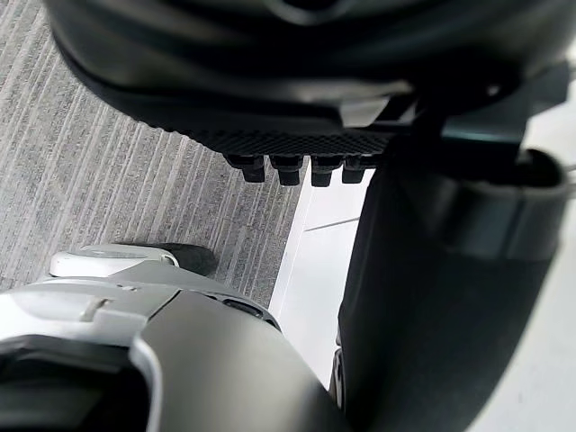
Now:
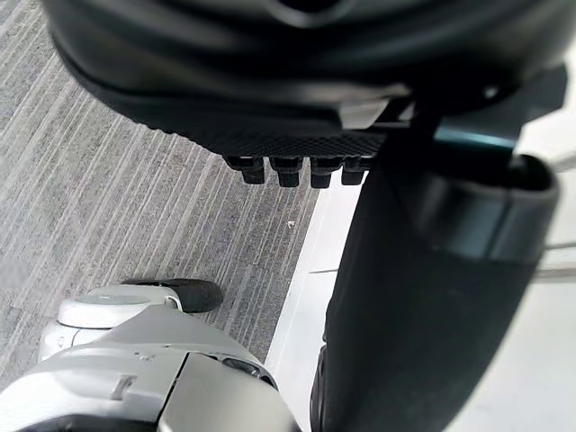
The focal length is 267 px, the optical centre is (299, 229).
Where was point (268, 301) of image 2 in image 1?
[265, 261]
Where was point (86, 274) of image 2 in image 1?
[75, 240]
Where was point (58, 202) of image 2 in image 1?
[35, 165]
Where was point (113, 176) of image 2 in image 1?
[91, 136]
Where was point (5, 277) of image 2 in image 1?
out of view
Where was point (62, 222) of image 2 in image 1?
[42, 187]
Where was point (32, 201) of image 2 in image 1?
[8, 166]
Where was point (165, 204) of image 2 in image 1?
[148, 165]
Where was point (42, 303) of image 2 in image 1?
[34, 272]
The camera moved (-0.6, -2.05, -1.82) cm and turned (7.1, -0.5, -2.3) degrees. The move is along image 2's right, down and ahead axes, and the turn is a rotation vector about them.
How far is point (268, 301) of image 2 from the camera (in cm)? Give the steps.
In image 1: (265, 261)
Lens distortion: small
Corrected for the turn = (265, 261) rotated by (-7.1, 0.5, 2.3) degrees = (265, 294)
Parallax in y = 294 - 301 = -7 px, too small to triangulate
Depth ≈ 61.6 cm
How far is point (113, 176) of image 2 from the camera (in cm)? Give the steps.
In image 1: (91, 136)
Lens distortion: small
Corrected for the turn = (91, 136) rotated by (-7.1, 0.5, 2.3) degrees = (105, 164)
Parallax in y = 164 - 176 = -12 px
Pixels from centre = 164 - 229 = -65 px
Depth = (focal length × move down - pixels from centre × move ahead) / parallax = (267 × (-2.05) - (-65) × (-1.82)) / (-12) = (-547.35 - 118.3) / (-12) = -665.65 / (-12) = 55.5 cm
